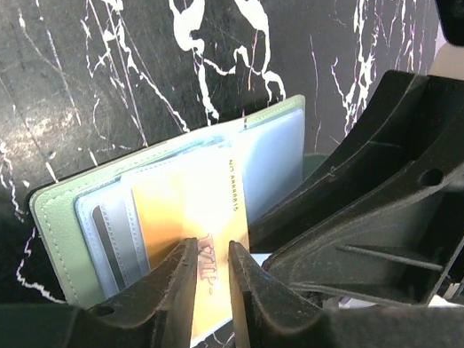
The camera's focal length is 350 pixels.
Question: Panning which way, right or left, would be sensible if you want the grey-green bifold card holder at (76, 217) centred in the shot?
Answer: left

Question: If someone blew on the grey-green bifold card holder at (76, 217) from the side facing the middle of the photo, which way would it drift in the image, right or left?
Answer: left

